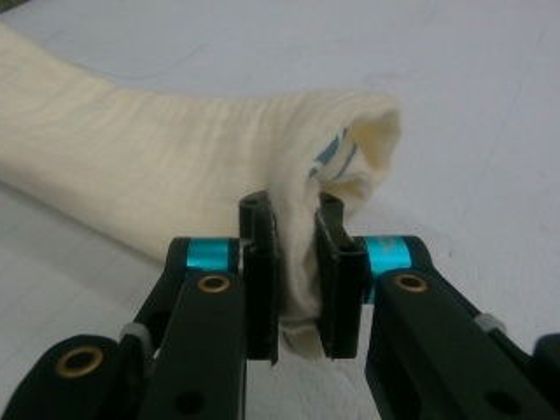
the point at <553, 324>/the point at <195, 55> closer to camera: The point at <553, 324>
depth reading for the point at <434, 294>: 7 cm
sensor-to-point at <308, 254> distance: 9 cm
